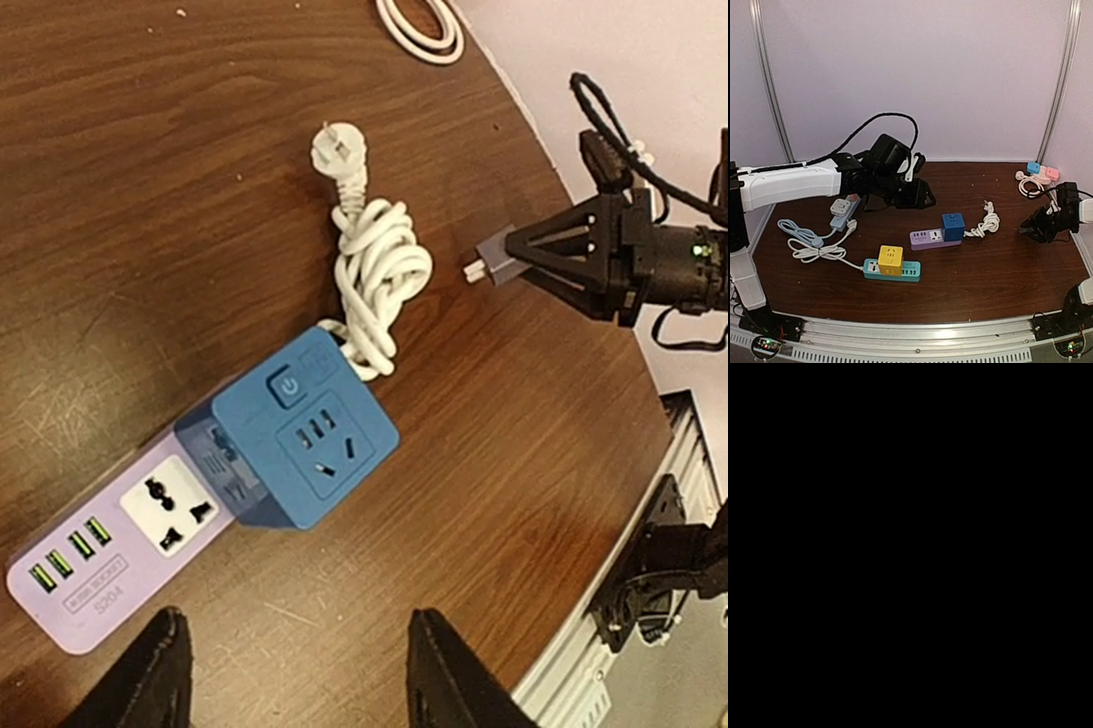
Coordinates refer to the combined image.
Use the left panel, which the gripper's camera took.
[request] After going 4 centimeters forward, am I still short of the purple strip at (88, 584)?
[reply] yes
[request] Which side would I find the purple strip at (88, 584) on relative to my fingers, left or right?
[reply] left
